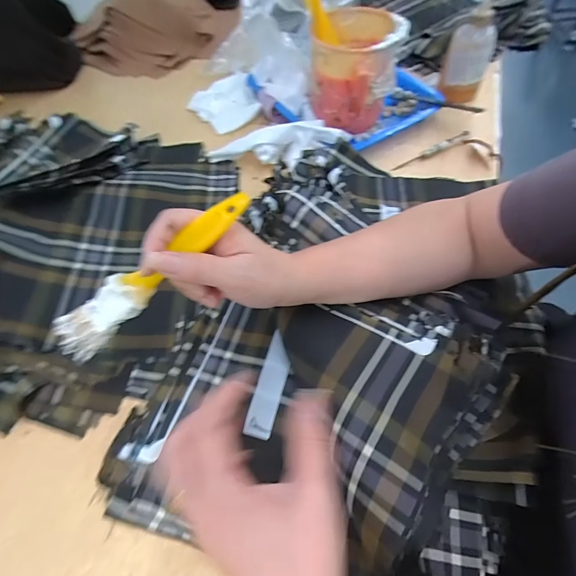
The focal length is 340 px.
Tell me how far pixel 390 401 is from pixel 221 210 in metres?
0.185

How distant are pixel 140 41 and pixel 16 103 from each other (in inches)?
10.00

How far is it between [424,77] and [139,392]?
662 mm

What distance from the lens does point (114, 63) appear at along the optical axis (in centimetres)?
65.8

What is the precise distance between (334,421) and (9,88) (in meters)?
0.783

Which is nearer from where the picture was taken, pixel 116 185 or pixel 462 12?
pixel 116 185

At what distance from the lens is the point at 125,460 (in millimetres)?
287

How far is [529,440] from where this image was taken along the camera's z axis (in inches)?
9.81

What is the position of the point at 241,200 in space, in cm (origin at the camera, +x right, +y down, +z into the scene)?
(-3.1, -5.7, 22.3)

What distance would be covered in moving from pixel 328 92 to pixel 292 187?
0.643 feet

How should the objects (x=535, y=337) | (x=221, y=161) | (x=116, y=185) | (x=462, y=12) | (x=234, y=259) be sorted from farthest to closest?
(x=462, y=12) → (x=221, y=161) → (x=116, y=185) → (x=535, y=337) → (x=234, y=259)

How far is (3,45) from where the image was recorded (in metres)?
0.557

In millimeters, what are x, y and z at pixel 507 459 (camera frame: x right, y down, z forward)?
(162, 126, 252)

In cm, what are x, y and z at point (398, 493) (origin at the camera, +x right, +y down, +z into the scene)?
(7.2, 13.4, 22.2)

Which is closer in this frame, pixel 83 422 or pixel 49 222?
pixel 83 422

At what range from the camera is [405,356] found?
0.900 feet

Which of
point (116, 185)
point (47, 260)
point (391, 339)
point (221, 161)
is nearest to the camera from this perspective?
point (391, 339)

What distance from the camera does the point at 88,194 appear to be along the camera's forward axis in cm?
43.7

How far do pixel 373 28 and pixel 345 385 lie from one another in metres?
0.496

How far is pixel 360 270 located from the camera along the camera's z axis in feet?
0.934

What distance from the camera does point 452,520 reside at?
252 millimetres

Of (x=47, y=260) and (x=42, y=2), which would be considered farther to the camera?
(x=42, y=2)

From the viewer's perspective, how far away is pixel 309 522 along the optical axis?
6.91 inches
